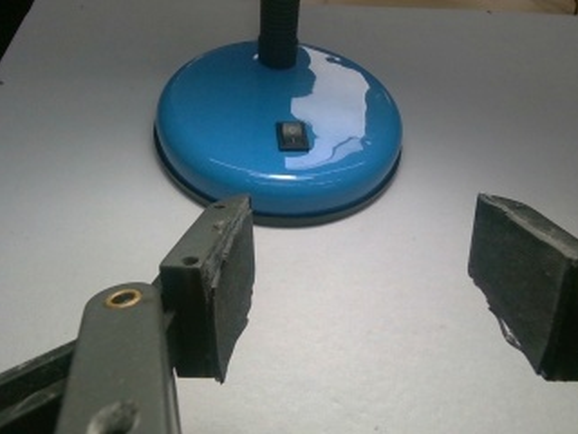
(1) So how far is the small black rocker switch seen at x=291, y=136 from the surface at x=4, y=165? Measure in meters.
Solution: It comes to 0.144 metres.
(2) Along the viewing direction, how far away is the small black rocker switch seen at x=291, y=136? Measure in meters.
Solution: About 0.198 metres.
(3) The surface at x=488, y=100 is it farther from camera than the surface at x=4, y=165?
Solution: Yes.
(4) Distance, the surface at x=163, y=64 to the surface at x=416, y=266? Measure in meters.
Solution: That's roughly 0.215 metres.
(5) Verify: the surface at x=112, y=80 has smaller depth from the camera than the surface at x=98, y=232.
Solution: No.
